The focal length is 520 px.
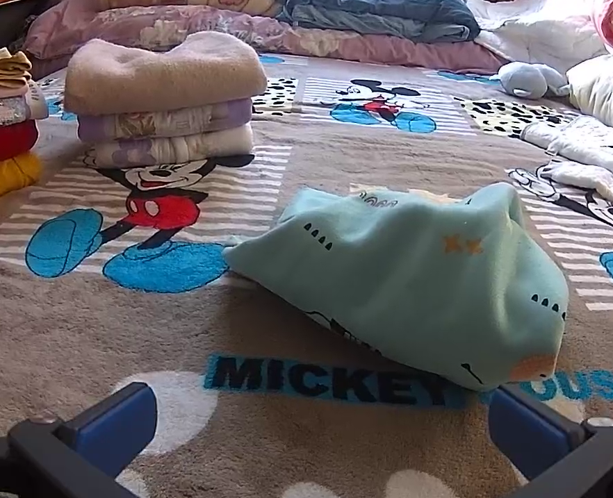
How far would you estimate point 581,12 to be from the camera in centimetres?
120.7

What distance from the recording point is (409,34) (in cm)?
136.1

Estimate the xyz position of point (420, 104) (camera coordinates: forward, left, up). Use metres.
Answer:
(0.959, -0.217, 0.280)

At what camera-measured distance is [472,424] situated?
12.10 inches

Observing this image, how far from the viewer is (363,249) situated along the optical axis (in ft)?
1.070

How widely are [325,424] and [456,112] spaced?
777 mm

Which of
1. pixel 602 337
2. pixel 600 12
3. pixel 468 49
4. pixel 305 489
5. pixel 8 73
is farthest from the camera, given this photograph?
pixel 468 49

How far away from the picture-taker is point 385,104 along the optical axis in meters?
0.947

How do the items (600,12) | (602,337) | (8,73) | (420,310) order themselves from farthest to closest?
(600,12) → (8,73) → (602,337) → (420,310)

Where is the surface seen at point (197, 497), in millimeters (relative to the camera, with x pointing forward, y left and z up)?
(253, 60, -134)

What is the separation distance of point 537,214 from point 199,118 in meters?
0.427

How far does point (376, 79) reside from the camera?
1.153 meters

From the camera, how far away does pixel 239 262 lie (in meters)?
0.370

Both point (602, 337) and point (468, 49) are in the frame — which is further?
point (468, 49)

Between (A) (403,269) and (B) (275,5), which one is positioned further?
(B) (275,5)

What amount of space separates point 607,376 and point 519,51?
1247 mm

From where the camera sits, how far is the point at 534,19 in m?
1.276

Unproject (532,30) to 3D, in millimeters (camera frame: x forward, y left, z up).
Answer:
(1279, -634, 626)

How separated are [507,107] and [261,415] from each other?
93.8 cm

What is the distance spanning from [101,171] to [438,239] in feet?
1.526

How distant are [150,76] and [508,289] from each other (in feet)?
1.496

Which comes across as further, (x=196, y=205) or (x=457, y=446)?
(x=196, y=205)

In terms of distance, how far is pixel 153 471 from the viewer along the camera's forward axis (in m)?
0.263
